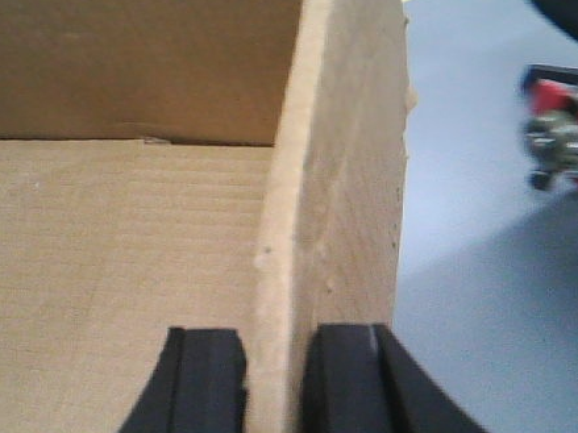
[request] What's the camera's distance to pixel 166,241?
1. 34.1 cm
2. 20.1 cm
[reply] 1. 34.1 cm
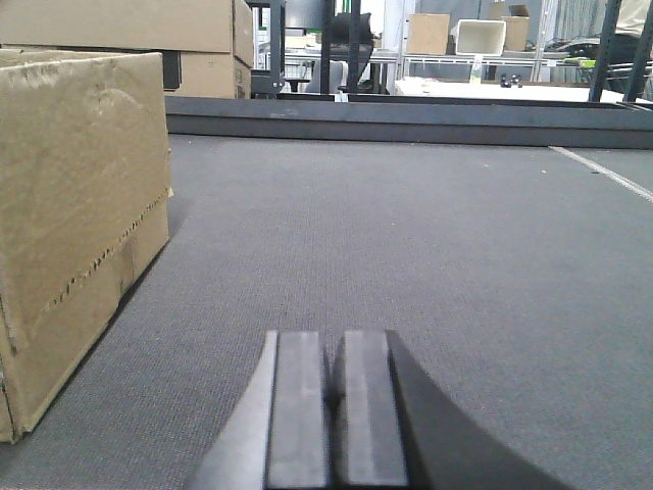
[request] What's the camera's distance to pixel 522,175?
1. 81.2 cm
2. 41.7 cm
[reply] 1. 81.2 cm
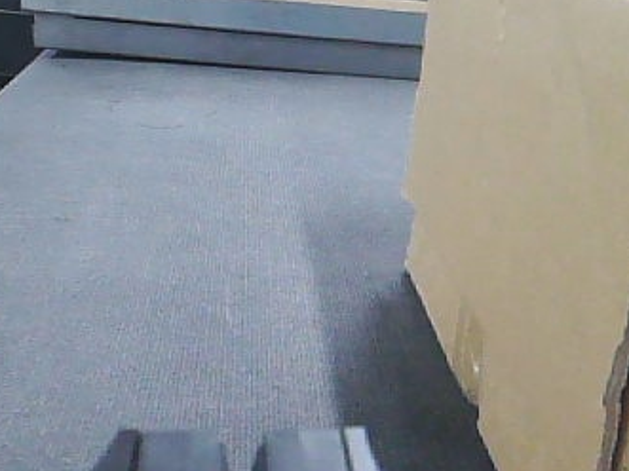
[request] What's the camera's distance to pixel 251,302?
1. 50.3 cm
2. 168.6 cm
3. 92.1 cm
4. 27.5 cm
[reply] 1. 50.3 cm
